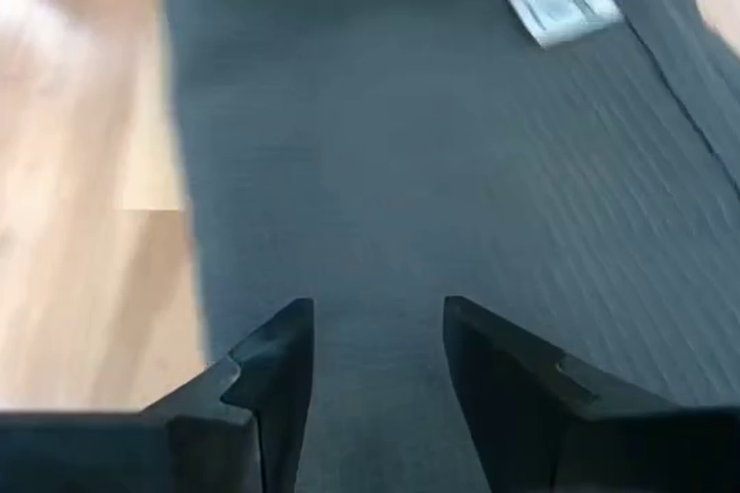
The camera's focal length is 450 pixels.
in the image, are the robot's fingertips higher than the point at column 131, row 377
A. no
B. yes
B
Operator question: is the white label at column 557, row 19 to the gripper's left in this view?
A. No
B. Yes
A
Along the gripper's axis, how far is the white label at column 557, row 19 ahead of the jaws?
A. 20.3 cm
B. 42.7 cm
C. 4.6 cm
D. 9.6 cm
D
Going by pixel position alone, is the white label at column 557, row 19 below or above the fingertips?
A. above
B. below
A
